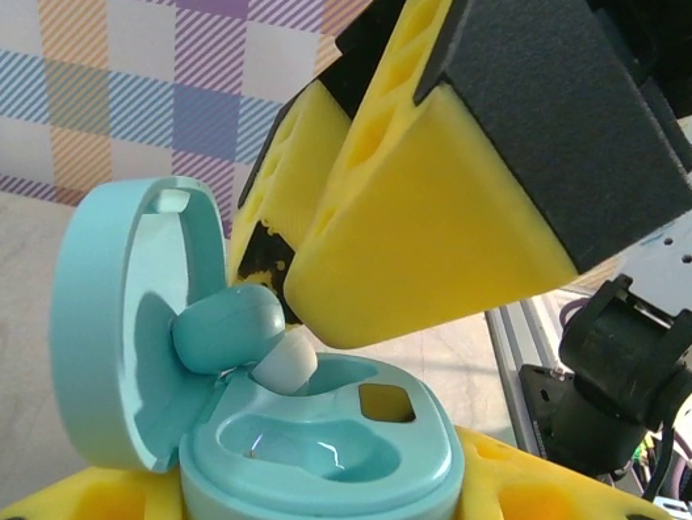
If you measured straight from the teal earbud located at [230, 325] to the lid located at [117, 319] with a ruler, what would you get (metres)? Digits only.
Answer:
0.029
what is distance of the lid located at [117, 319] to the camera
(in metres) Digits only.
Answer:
0.050
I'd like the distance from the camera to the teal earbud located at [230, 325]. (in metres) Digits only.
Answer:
0.079
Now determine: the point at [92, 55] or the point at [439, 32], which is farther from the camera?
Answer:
point at [92, 55]
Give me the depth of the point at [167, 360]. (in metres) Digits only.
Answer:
0.077
